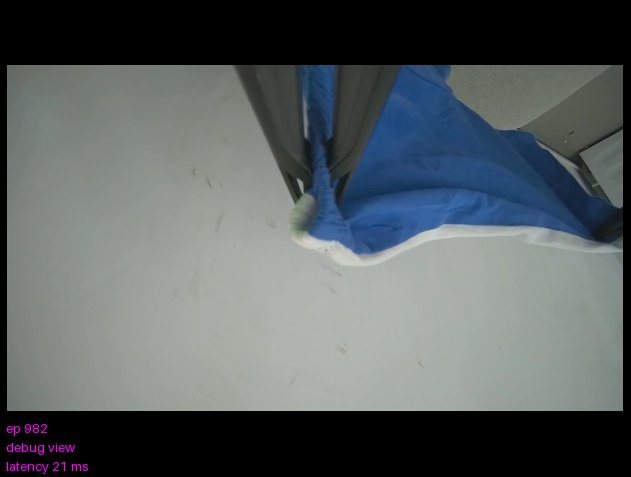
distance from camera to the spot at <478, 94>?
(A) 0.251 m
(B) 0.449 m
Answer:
(B) 0.449 m
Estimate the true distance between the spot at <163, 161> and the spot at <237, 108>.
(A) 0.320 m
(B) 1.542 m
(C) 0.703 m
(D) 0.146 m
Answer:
(D) 0.146 m
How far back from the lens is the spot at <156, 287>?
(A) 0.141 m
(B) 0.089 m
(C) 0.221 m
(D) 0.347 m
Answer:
(C) 0.221 m
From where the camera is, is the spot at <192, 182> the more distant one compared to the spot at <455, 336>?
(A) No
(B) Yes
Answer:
(A) No
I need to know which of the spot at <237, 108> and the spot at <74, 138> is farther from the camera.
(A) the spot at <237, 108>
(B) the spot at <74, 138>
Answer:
(A) the spot at <237, 108>
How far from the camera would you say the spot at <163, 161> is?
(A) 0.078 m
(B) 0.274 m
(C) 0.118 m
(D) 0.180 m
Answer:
(B) 0.274 m
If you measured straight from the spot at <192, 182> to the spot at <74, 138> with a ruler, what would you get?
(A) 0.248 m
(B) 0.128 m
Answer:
(B) 0.128 m
